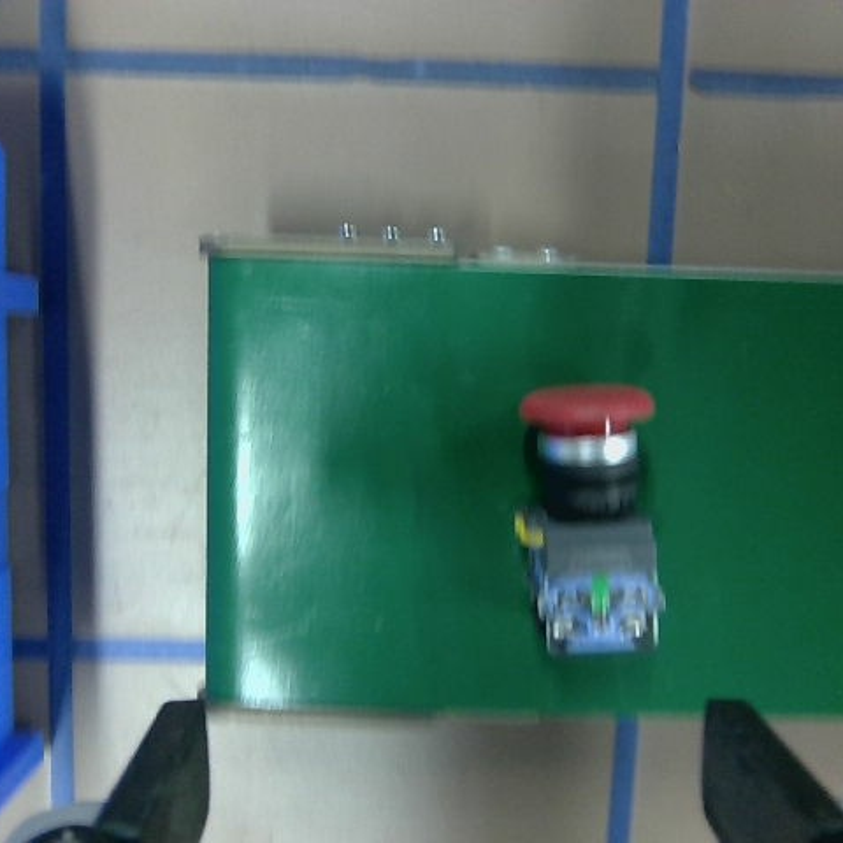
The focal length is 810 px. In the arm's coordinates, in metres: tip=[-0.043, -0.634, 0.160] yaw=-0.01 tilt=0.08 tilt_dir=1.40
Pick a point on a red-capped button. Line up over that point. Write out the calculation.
Red-capped button: pixel (599, 408)
Going straight down, the gripper lands at: (436, 586)
Gap right in the picture ≈ 0.050 m
Gap up in the picture ≈ 0.059 m
Picture right, in the arm's axes = (cos(yaw), sin(yaw)) = (cos(-0.01), sin(-0.01)) = (1.000, -0.010)
Picture up, in the arm's axes = (-sin(yaw), cos(yaw)) = (0.010, 1.000)
Move = gap right × picture right + gap up × picture up = 0.050 × (1.000, -0.010) + 0.059 × (0.010, 1.000) = (0.051, 0.058) m
New position = tip + move = (-0.043, -0.634) + (0.051, 0.058) = (0.008, -0.576) m
Length of the move = √(0.051² + 0.058²) = 0.077 m
Lined up already (within 0.02 m)? 0.077 ≥ 0.02, so no
